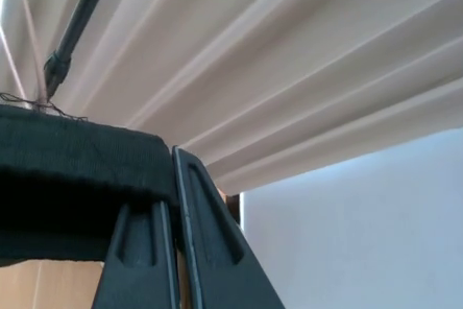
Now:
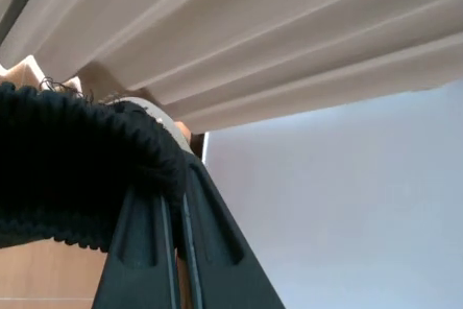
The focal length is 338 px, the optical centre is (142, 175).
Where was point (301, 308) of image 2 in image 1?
out of view
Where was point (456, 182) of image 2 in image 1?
out of view
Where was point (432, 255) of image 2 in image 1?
out of view
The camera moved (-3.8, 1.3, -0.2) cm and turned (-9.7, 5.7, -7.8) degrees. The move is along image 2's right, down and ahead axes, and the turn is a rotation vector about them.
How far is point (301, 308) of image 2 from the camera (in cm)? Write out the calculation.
Same point in image 1: out of view, so can't triangulate
Depth by eye ≈ 117.1 cm
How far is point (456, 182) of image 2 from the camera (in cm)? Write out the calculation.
Same point in image 1: out of view, so can't triangulate
Depth by eye ≈ 93.7 cm
